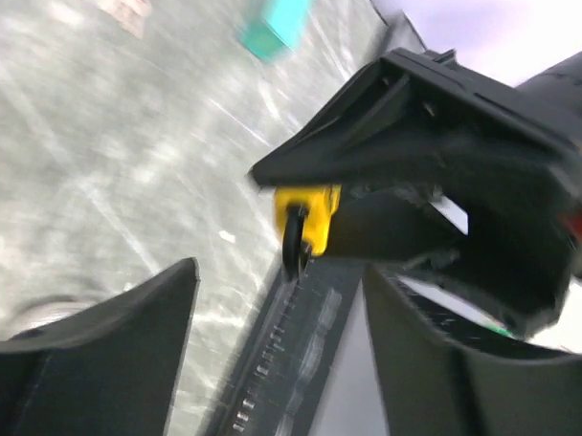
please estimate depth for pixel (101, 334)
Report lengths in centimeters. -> 7.9cm
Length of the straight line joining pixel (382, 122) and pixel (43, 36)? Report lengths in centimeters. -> 28.8cm
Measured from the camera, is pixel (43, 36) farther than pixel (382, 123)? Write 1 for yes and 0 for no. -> 1
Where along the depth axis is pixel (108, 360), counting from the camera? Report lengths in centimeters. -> 8.1cm
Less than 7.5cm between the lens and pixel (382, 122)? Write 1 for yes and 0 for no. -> 0
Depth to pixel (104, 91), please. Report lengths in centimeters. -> 32.0cm
